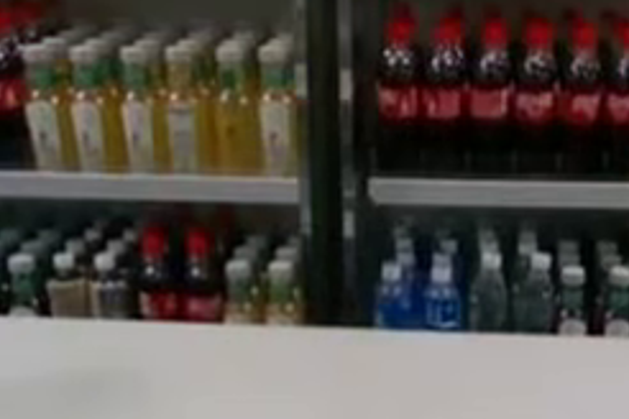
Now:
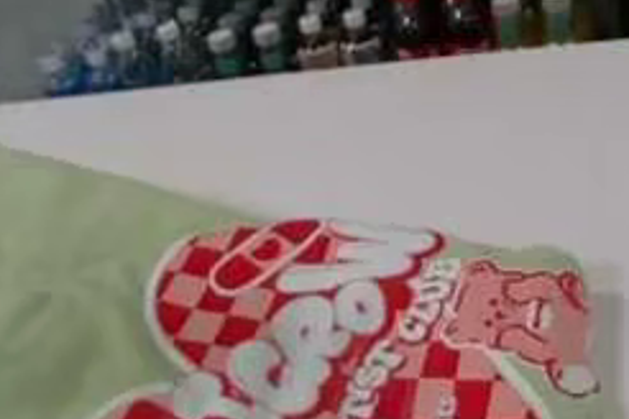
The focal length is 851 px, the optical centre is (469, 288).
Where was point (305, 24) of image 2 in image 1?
[60, 260]
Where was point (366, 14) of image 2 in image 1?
[117, 259]
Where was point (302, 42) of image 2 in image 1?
[54, 274]
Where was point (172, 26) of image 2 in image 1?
out of view
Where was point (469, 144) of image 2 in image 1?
[73, 384]
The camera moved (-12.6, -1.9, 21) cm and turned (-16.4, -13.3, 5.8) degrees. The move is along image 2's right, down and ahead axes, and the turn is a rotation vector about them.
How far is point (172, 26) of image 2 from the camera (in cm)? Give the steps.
In image 1: out of view, so can't triangulate
Estimated depth ~ 127.7 cm
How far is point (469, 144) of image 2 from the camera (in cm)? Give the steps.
In image 1: (73, 384)
Lens distortion: small
With the camera's turn undone = (73, 384) rotated by (16.4, 13.3, -5.8) degrees = (292, 167)
Disparity in x = 292 - 469 = -177 px
Pixels from centre = 292 - 469 = -177 px
Depth = (focal length * move right - pixels from centre * move ahead) / disparity = (851 * (-12.6) - (-177) * 21) / (-177) = (-10722.6 - (-3717)) / (-177) = -7005.6 / (-177) = 39.6 cm
